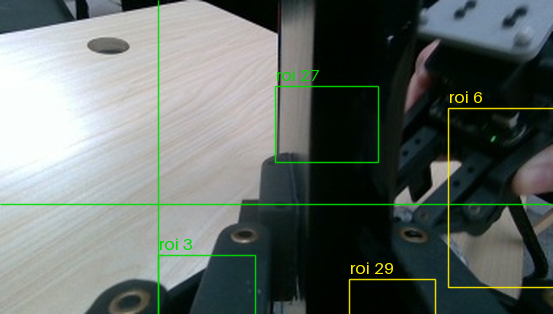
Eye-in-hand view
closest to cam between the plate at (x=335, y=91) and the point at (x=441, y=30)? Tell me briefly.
That's the plate at (x=335, y=91).

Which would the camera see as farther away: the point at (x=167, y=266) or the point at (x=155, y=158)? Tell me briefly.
The more distant is the point at (x=155, y=158).

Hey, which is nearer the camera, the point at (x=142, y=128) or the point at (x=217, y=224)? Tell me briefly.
The point at (x=217, y=224) sits closer.

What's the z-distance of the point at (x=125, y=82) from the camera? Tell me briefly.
0.386m.

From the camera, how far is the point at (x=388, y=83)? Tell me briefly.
About 0.054m.

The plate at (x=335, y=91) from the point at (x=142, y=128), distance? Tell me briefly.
It comes to 0.311m.

